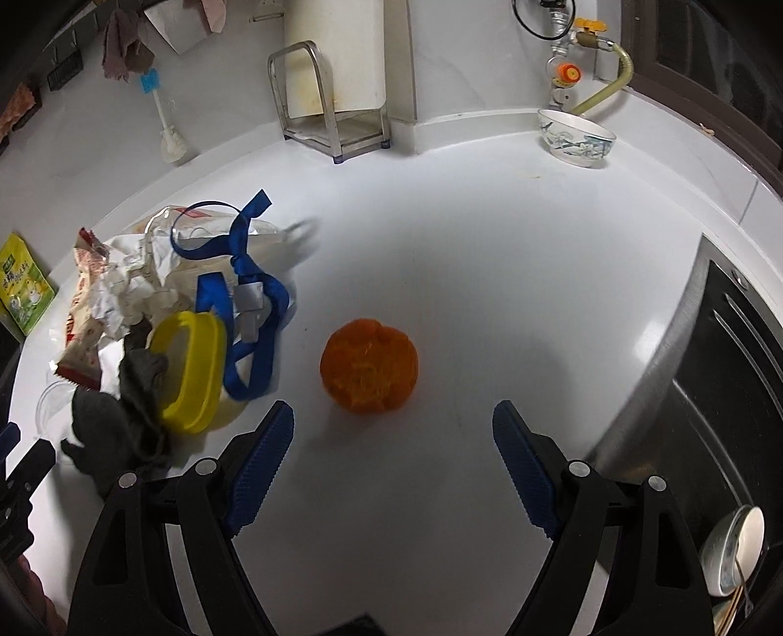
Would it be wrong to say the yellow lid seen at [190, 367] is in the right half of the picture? yes
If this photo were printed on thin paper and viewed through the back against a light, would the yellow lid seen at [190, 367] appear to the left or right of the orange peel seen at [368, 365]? right
